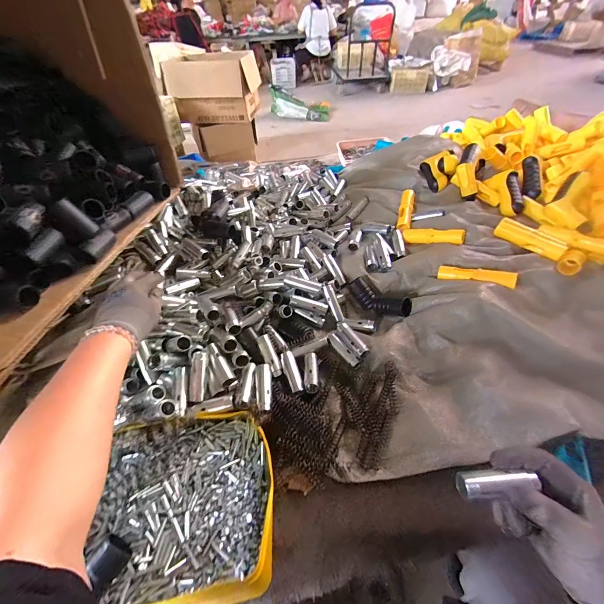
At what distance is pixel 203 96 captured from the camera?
6.598ft

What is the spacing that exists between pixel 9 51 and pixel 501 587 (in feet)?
3.98

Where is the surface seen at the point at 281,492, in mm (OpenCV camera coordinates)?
(-25, 239, 363)

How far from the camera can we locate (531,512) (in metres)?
0.26

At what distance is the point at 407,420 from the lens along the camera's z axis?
403 millimetres

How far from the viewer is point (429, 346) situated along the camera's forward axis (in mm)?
466

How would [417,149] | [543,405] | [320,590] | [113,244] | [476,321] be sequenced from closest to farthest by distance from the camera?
1. [320,590]
2. [543,405]
3. [476,321]
4. [113,244]
5. [417,149]

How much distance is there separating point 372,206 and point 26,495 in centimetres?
76.0

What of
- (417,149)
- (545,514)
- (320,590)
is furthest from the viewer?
(417,149)

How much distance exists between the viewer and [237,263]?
616mm

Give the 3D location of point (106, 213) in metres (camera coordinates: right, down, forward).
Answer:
(-0.348, -0.158, 0.514)

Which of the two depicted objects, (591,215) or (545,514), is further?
(591,215)

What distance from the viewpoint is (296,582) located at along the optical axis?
1.067 ft

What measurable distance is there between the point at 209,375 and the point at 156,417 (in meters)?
0.09

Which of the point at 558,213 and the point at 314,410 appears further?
the point at 558,213

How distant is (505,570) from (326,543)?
0.28m

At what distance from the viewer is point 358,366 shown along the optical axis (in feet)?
1.55

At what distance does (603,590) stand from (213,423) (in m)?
0.43

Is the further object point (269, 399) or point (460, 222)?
point (460, 222)

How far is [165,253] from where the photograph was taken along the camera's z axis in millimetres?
637

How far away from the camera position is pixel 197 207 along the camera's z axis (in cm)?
78.1

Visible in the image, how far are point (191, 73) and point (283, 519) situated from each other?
2.47m

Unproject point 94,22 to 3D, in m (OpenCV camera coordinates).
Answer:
(-0.334, -0.451, 0.466)
